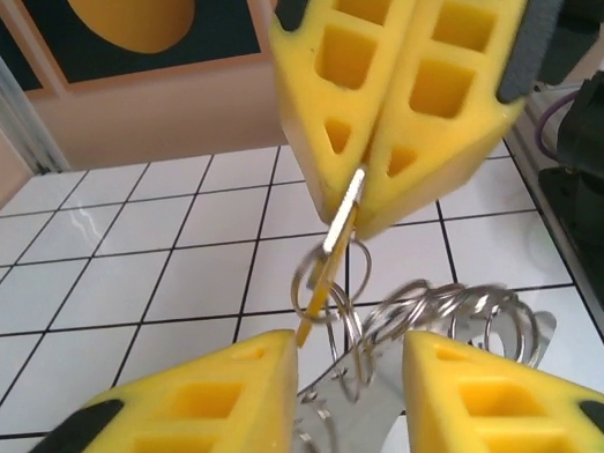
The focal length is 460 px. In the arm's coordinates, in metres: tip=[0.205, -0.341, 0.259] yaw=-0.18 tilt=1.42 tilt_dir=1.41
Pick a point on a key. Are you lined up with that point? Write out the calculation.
Key: at (336, 232)
Where the gripper would land if lowered vertically: below the image
Offset right in the image ≈ 0.002 m
Offset up in the image ≈ 0.005 m
Image right, in the arm's axes = (cos(yaw), sin(yaw)) = (cos(-0.18), sin(-0.18)) = (0.984, -0.179)
Image up, in the arm's axes = (-sin(yaw), cos(yaw)) = (0.179, 0.984)
Move = offset right × image right + offset up × image up = 0.002 × (0.984, -0.179) + 0.005 × (0.179, 0.984) = (0.003, 0.005) m
New position = tip + move = (0.205, -0.341) + (0.003, 0.005) = (0.208, -0.336) m
Length of the move = √(0.003² + 0.005²) = 0.006 m
Lined up (within 0.02 m)? 0.006 < 0.02, so yes
